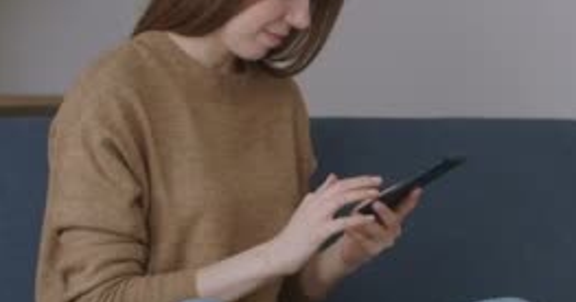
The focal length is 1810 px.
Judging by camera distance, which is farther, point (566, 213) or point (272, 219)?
point (566, 213)

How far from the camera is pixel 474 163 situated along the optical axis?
2.68 meters

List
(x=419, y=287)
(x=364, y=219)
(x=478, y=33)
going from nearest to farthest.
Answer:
(x=364, y=219) → (x=419, y=287) → (x=478, y=33)

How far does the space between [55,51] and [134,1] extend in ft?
0.60

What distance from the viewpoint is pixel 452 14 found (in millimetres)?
3589

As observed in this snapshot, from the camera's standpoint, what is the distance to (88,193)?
205 cm

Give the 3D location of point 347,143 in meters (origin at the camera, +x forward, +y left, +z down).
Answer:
(2.60, -0.08, -0.01)

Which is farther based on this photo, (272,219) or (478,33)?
(478,33)

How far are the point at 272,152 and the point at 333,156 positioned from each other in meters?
0.31

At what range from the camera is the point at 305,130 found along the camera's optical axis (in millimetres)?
2388

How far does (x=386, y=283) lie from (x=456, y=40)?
1120 millimetres

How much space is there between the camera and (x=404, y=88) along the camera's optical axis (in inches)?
144

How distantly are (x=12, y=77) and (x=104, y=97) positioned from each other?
4.53ft

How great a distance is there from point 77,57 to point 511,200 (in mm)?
1067

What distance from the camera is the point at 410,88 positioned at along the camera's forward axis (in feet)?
12.0

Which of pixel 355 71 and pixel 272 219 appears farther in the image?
pixel 355 71

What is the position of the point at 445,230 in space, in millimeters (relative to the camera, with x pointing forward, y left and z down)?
(2616, -228, 116)

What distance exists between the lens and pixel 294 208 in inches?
90.7

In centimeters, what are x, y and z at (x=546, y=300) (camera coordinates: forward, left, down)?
(261, -37, 22)

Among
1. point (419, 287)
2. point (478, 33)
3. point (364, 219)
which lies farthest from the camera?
point (478, 33)

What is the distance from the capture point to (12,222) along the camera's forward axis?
235 centimetres

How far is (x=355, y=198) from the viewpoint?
203 centimetres

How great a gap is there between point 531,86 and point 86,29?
0.87 meters
